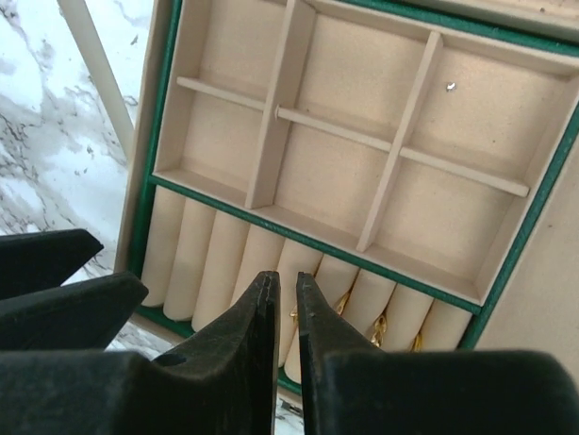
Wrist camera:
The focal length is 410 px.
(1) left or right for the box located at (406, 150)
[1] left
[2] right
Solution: 2
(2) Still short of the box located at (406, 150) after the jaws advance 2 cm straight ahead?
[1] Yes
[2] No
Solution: 1
